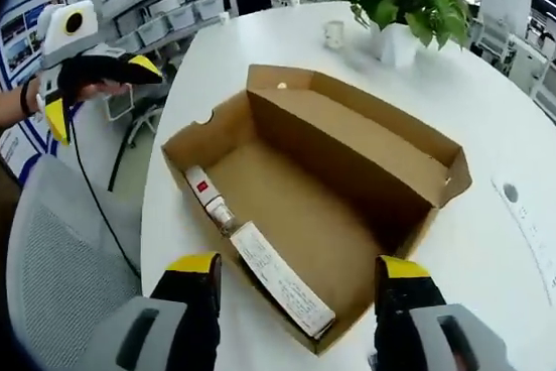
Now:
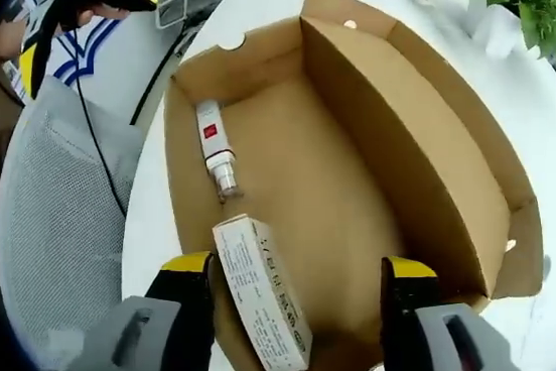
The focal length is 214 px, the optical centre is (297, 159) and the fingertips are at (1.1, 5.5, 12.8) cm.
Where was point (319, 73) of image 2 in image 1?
[270, 132]
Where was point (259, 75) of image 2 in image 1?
[227, 141]
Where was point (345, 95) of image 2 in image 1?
[292, 137]
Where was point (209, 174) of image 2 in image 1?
[210, 217]
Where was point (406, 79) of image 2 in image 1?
[334, 112]
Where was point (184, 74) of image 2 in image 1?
[172, 147]
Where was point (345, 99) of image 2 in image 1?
[293, 140]
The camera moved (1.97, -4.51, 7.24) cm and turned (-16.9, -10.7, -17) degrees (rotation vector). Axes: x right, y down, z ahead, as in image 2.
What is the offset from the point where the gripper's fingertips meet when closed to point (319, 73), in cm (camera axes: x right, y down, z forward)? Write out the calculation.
Same point in image 1: (270, 132)
Lens distortion: too large to triangulate
Depth ≈ 21.6 cm
Right of the camera ≈ 2.4 cm
Down from the camera ≈ -9.3 cm
Offset = (right, down, depth) − fingertips = (2.4, -9.3, 21.6) − (1.1, 5.5, 12.8) = (1.3, -14.8, 8.8) cm
Is that point where the fingertips would close? no
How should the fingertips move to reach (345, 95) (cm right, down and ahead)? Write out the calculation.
Same point in image 1: (292, 137)
Lens distortion: too large to triangulate
Depth ≈ 18.4 cm
Right of the camera ≈ 4.4 cm
Down from the camera ≈ -5.8 cm
Offset = (right, down, depth) − fingertips = (4.4, -5.8, 18.4) − (1.1, 5.5, 12.8) = (3.3, -11.3, 5.6) cm
Is that point where the fingertips would close? no
